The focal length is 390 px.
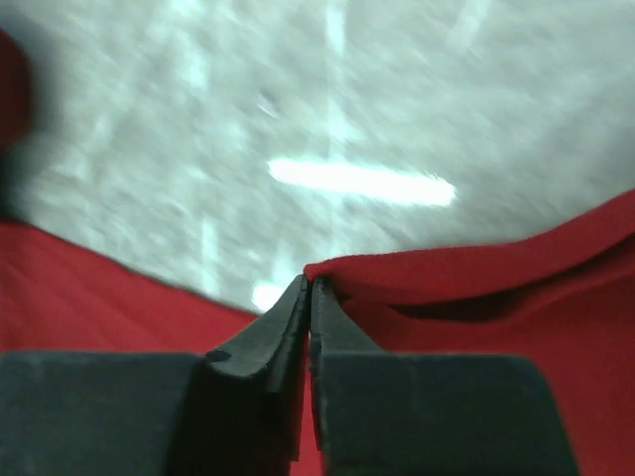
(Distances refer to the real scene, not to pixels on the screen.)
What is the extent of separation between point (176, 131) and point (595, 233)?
0.253 metres

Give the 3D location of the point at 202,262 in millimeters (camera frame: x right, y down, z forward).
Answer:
(-86, 18, 273)

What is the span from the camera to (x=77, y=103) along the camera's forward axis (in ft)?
1.048

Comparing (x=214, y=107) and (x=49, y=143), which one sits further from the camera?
(x=49, y=143)

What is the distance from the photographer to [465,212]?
0.190m

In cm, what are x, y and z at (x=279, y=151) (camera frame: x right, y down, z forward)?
(-2.8, -5.1, 23.5)

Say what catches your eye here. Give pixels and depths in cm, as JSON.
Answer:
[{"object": "red t-shirt", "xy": [476, 272], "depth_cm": 16.7}]

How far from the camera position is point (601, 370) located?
0.159 m

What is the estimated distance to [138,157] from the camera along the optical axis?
0.292 m

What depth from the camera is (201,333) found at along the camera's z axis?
0.916ft

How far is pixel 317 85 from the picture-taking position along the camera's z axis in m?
0.220

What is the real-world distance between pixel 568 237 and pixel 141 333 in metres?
0.299

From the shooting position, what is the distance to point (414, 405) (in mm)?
31

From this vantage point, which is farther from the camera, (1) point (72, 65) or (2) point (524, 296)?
(1) point (72, 65)

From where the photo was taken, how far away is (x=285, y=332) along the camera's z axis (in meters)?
0.090

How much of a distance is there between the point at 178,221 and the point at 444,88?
19.7 cm

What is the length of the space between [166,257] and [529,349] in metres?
0.242
